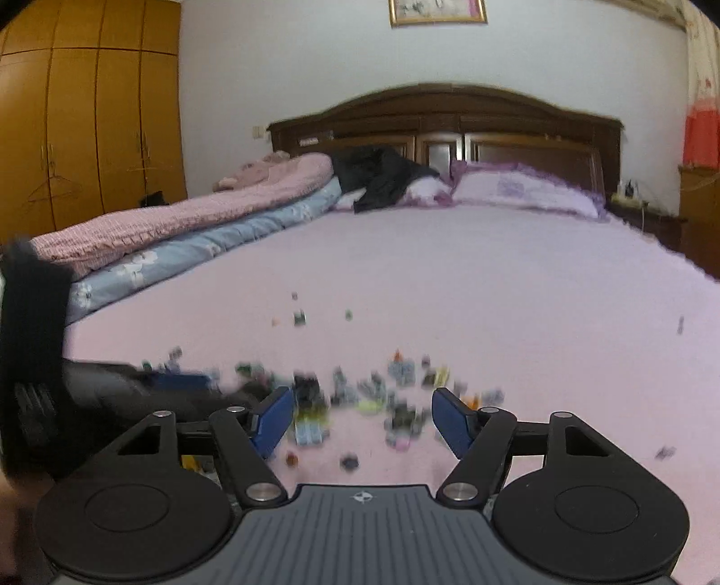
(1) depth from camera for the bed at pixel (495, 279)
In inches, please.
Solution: roughly 18 in
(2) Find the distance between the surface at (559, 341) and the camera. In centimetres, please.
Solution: roughly 29 cm
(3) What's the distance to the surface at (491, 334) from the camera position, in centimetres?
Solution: roughly 32 cm
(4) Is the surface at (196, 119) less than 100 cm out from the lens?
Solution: no
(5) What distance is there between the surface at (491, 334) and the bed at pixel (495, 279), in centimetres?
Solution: roughly 17 cm
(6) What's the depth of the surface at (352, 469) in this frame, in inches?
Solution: roughly 7 in
